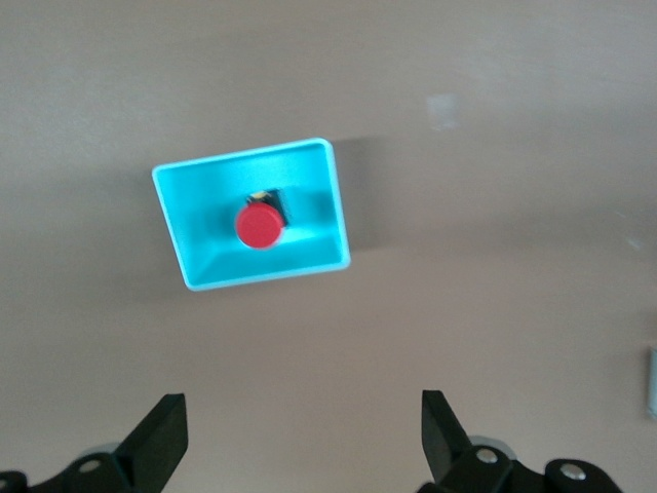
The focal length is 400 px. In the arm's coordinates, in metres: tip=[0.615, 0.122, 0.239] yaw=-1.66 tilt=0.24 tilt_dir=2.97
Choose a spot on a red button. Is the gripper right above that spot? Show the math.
Red button: at (259, 223)
Where the gripper would land: (325, 232)
Error right in the image ≈ -0.049 m
Error up in the image ≈ 0.032 m
Image right, in the arm's axes = (cos(yaw), sin(yaw)) = (cos(-1.66), sin(-1.66)) = (-0.089, -0.996)
Image up, in the arm's axes = (-sin(yaw), cos(yaw)) = (0.996, -0.089)
Move = error right × image right + error up × image up = -0.049 × (-0.089, -0.996) + 0.032 × (0.996, -0.089) = (0.036, 0.046) m
Goal = tip + move = (0.615, 0.122) + (0.036, 0.046) = (0.651, 0.168) m
Length of the move = √(0.036² + 0.046²) = 0.058 m
Lined up (within 0.02 m)? 0.058 ≥ 0.02, so no
